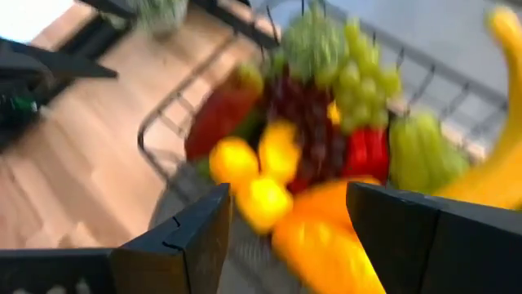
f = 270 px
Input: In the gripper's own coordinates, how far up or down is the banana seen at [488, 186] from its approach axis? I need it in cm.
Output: Down: 3.4 cm.
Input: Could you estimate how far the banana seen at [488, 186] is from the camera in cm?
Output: About 18.3 cm.
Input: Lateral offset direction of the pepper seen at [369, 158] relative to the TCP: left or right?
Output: Right.
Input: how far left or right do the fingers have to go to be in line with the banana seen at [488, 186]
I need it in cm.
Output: Right: 14.4 cm.
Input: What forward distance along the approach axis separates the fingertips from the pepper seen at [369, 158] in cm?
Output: About 14.0 cm.
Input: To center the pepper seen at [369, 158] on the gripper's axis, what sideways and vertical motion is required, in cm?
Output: Right: 8.9 cm; down: 4.3 cm.
